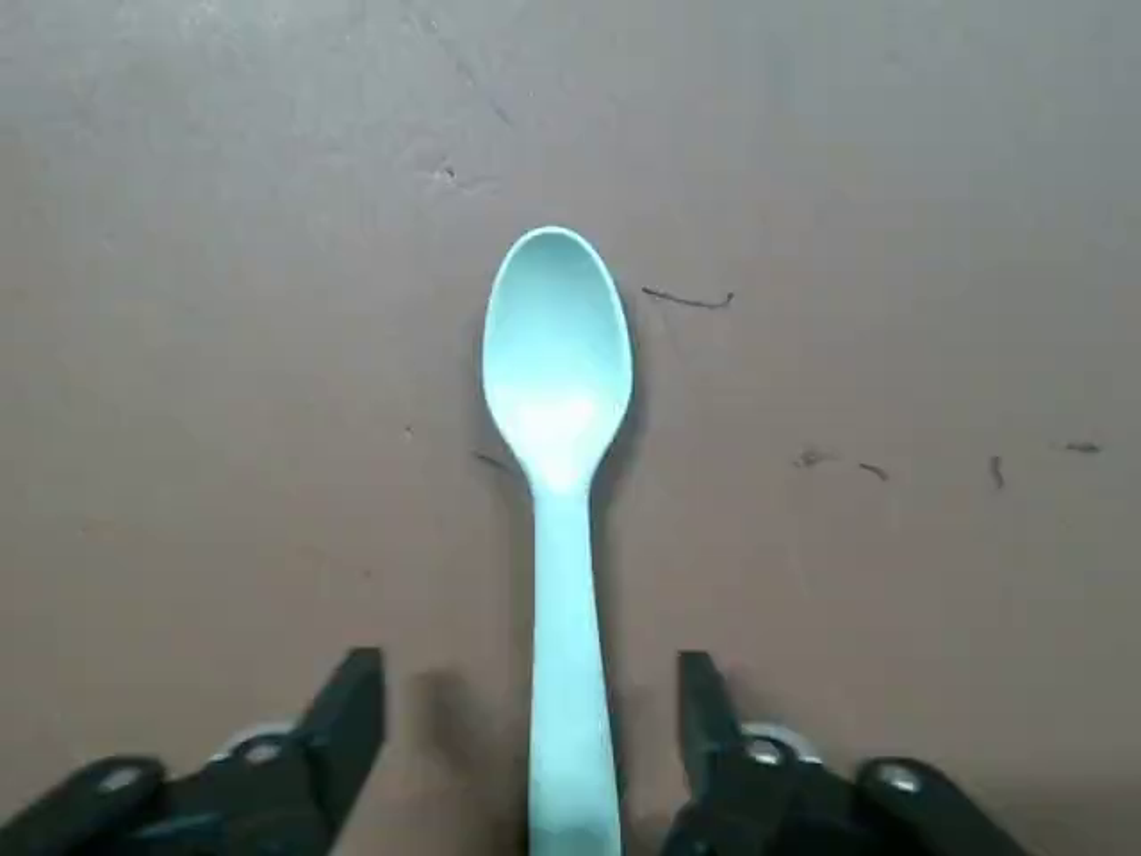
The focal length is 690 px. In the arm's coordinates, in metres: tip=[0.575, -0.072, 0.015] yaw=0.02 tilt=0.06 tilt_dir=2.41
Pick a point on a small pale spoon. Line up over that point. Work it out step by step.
Small pale spoon: pixel (558, 382)
Going straight down, the gripper lands at: (535, 672)
Offset right in the image: about 0.006 m
Offset up in the image: about 0.066 m
Image right, in the arm's axes = (cos(yaw), sin(yaw)) = (cos(0.02), sin(0.02)) = (1.000, 0.020)
Image up, in the arm's axes = (-sin(yaw), cos(yaw)) = (-0.020, 1.000)
Move = offset right * image right + offset up * image up = 0.006 * (1.000, 0.020) + 0.066 * (-0.020, 1.000) = (0.005, 0.066) m
Goal = tip + move = (0.575, -0.072) + (0.005, 0.066) = (0.580, -0.006) m
Distance to move = sqrt(0.005^2 + 0.066^2) = 0.066 m
Lined up before moving (within 0.02 m)? 0.066 >= 0.02, so no
